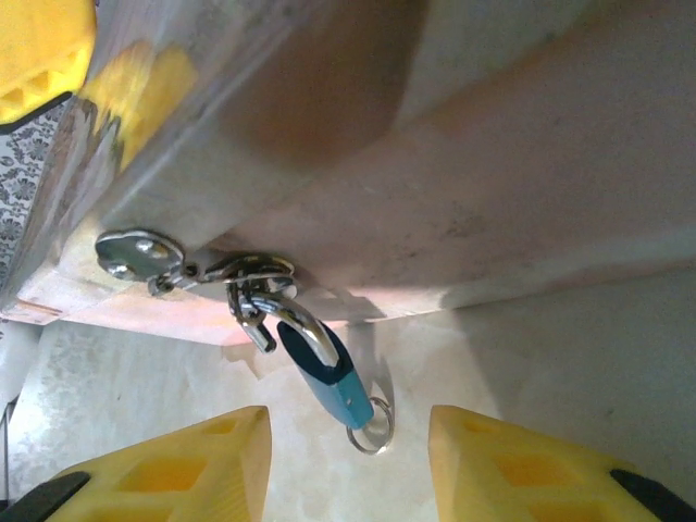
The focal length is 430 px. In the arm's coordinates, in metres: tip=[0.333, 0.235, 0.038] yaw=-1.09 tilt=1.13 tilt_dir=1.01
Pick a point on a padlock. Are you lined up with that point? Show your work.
Padlock: at (326, 370)
Where the gripper would land if it went straight down: (425, 433)
Gap right in the picture ~ -0.003 m
Gap up in the picture ~ 0.012 m
Picture right, in the arm's axes = (cos(yaw), sin(yaw)) = (cos(-1.09), sin(-1.09)) = (0.462, -0.887)
Picture up, in the arm's axes = (-sin(yaw), cos(yaw)) = (0.887, 0.462)
Move = gap right * picture right + gap up * picture up = -0.003 * (0.462, -0.887) + 0.012 * (0.887, 0.462) = (0.009, 0.008) m
Target = tip + move = (0.333, 0.235) + (0.009, 0.008) = (0.342, 0.243) m
Distance to move = sqrt(0.009**2 + 0.008**2) = 0.012 m
Lined up (within 0.02 m)? 0.012 < 0.02, so yes
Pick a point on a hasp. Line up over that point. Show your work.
Hasp: at (222, 273)
Where the gripper would land if it went straight down: (425, 433)
Gap right in the picture ~ 0.002 m
Gap up in the picture ~ 0.025 m
Picture right, in the arm's axes = (cos(yaw), sin(yaw)) = (cos(-1.09), sin(-1.09)) = (0.462, -0.887)
Picture up, in the arm's axes = (-sin(yaw), cos(yaw)) = (0.887, 0.462)
Move = gap right * picture right + gap up * picture up = 0.002 * (0.462, -0.887) + 0.025 * (0.887, 0.462) = (0.023, 0.010) m
Target = tip + move = (0.333, 0.235) + (0.023, 0.010) = (0.356, 0.245) m
Distance to move = sqrt(0.023**2 + 0.010**2) = 0.025 m
Lined up to begin with (within 0.02 m)? 0.025 >= 0.02, so no
